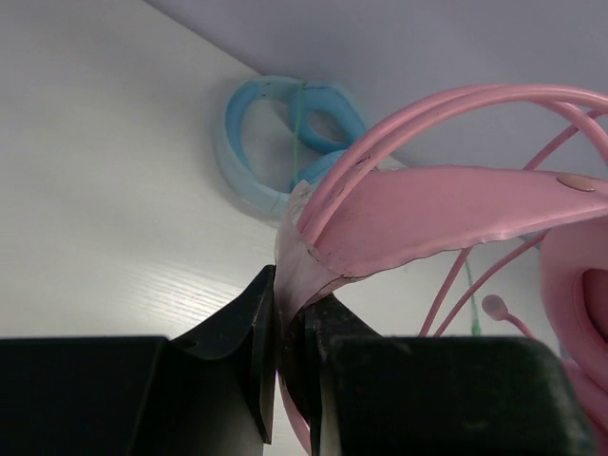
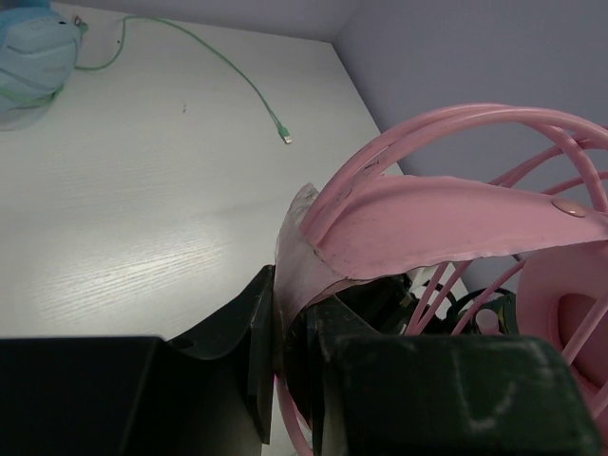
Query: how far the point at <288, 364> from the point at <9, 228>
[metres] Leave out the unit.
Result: 0.415
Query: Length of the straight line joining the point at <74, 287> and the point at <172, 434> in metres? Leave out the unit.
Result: 0.423
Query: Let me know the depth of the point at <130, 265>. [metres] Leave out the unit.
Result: 0.437
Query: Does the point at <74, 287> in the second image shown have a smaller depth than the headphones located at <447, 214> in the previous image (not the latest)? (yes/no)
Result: no
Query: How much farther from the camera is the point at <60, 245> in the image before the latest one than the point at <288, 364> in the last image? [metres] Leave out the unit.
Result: 0.220
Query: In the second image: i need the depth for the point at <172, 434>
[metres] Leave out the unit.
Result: 0.045
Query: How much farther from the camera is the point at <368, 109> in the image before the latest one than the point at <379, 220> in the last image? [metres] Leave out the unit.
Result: 0.437
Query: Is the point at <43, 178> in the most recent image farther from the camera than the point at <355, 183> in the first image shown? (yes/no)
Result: yes
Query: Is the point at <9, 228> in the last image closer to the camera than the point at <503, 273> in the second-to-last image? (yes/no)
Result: yes
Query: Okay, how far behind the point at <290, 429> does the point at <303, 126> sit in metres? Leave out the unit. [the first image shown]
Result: 0.103
